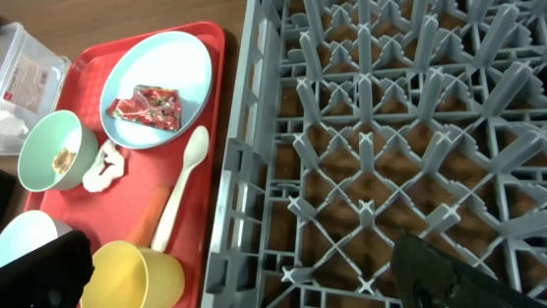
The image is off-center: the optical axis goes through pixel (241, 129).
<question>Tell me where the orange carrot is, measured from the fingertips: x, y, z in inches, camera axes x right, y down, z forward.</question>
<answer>(-4.5, 3.5, 10.6)</answer>
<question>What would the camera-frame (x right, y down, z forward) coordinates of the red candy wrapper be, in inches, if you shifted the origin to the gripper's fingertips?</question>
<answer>(-4.6, -2.6, 13.1)</answer>
